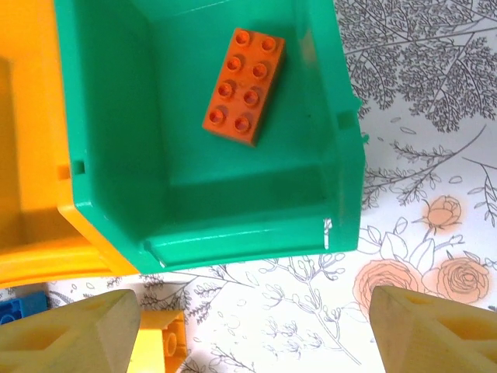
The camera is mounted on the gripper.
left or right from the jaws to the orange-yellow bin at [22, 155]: left
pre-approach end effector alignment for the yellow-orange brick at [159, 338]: 0.053 metres to the left / 0.079 metres down
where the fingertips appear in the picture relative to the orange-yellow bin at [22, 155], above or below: below
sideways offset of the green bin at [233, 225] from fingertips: 0.009 metres to the left
